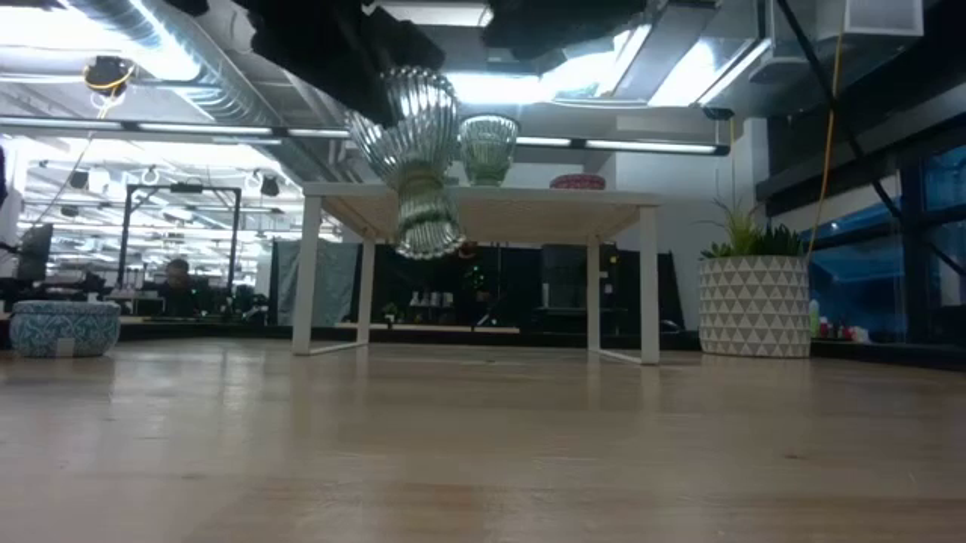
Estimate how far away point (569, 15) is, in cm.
27.6
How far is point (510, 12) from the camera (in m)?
0.27
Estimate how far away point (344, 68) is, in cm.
25.5
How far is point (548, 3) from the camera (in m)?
0.27
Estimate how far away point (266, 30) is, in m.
0.25
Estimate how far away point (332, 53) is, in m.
0.26
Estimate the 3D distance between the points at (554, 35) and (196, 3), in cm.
20.5
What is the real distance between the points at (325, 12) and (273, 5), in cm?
2.5
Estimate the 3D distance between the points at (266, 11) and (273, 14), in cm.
0.8
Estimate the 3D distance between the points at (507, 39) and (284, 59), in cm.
12.9
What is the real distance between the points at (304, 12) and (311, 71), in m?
0.03
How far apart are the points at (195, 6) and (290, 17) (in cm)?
4.2
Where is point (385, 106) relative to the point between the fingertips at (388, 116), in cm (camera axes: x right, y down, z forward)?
0.0, -0.3, -0.7
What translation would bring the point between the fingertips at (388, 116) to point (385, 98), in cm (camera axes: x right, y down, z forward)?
-0.1, -0.8, -0.5
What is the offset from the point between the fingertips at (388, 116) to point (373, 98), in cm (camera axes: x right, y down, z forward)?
-0.7, -0.8, -0.6
